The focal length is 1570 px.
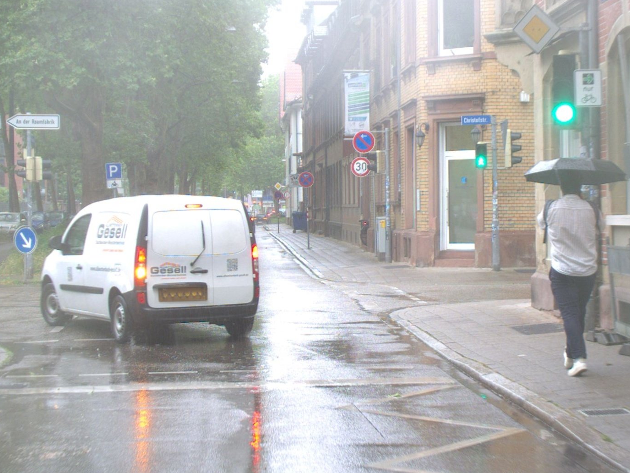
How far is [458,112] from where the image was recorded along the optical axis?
120 ft

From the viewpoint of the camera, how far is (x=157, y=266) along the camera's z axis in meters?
18.7

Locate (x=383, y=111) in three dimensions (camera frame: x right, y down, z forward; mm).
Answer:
(2194, -3981, 50144)

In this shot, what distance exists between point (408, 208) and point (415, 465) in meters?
34.1

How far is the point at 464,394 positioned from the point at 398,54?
3339cm

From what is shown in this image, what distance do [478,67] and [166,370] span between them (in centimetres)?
1924

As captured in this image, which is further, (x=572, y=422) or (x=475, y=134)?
(x=475, y=134)

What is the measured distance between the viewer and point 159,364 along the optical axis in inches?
740

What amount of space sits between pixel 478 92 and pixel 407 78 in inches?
257

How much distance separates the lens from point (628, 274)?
16.1m

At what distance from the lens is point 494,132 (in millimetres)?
35988

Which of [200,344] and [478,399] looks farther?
[200,344]

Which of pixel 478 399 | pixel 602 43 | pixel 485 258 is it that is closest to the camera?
pixel 478 399

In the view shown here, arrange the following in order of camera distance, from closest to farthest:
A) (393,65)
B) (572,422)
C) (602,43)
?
(572,422)
(602,43)
(393,65)

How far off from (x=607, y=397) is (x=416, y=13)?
2887 centimetres

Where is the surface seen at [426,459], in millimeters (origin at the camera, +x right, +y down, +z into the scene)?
(687, 1372, 9723)

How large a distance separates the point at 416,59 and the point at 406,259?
5.21 meters

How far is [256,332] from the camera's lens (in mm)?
19398

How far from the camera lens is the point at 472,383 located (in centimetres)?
1446

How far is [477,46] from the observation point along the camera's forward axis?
1440 inches

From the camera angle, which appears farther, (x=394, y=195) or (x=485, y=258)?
(x=394, y=195)

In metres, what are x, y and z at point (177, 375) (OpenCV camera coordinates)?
(-1.64, 1.65, 18.74)

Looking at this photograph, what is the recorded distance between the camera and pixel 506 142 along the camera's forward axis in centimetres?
3539
